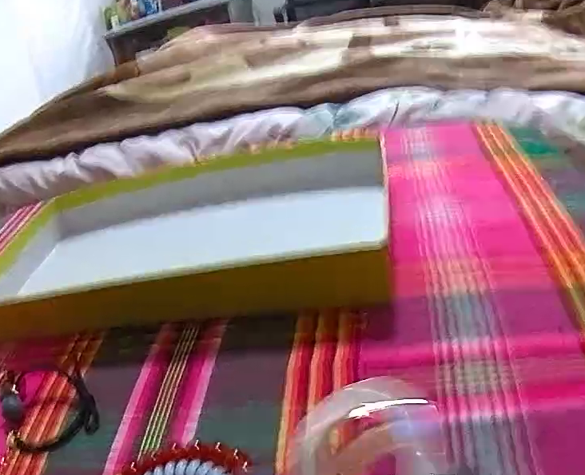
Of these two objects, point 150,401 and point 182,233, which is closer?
point 150,401

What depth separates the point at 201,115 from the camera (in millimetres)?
818

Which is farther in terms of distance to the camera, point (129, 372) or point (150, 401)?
point (129, 372)

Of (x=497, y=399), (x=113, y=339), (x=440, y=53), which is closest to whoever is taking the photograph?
(x=497, y=399)

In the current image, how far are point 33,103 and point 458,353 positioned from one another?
2.221 m

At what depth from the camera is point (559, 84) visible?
0.762m

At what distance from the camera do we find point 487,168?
0.346m

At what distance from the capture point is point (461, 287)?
0.231 metres

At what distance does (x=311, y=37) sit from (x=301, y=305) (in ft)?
4.036

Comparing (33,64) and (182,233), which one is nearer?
(182,233)

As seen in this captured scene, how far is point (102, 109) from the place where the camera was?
97.1cm

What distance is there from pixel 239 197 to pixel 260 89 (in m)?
0.603

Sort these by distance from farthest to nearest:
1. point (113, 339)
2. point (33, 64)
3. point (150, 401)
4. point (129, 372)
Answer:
1. point (33, 64)
2. point (113, 339)
3. point (129, 372)
4. point (150, 401)

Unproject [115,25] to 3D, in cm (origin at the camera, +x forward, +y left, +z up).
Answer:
(249.1, 100.9, 124.3)

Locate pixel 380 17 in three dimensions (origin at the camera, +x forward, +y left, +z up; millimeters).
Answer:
(1862, -322, 920)

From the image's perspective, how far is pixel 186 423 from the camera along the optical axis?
19.2cm

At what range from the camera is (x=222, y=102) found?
0.858m

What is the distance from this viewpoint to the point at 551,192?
0.993 ft

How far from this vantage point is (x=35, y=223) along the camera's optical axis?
0.373m

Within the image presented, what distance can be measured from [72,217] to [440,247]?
305mm

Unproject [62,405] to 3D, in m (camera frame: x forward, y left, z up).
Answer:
(0.218, 0.118, -0.077)

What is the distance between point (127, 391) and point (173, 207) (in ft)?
0.617

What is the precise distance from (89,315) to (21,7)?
222.1 cm
